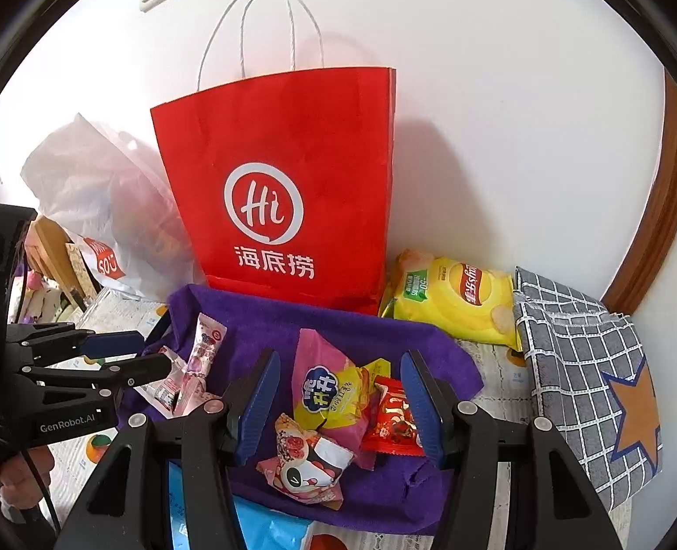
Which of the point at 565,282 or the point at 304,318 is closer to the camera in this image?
the point at 304,318

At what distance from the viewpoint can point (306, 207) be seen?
22.1 cm

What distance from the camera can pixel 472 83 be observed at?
8.59 inches

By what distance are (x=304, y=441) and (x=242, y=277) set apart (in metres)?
0.206

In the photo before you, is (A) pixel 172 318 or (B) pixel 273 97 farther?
(A) pixel 172 318

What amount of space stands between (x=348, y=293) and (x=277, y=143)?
15.8cm

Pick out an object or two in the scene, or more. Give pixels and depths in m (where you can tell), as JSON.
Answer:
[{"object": "red paper bag", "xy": [282, 185], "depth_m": 0.214}, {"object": "pink wrapped sweet", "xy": [304, 465], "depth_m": 0.143}, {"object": "yellow chips bag", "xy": [457, 299], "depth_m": 0.291}, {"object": "grey checked cloth", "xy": [589, 382]}, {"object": "red packet", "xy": [392, 421], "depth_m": 0.189}]

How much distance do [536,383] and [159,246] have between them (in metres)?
0.463

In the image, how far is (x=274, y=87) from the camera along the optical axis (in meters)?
0.158

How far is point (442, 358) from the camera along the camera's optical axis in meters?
0.245

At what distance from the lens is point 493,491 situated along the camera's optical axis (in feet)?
0.126

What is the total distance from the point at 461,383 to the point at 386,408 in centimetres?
8.7

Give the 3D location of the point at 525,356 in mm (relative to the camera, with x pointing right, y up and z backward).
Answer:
(199, -84, -228)

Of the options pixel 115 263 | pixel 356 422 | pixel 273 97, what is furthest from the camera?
pixel 115 263

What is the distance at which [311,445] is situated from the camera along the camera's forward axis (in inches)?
6.03

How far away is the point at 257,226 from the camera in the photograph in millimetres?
248

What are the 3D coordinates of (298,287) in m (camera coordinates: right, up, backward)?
(-0.042, -0.013, -0.286)

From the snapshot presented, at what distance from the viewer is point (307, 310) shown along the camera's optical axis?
29.4cm
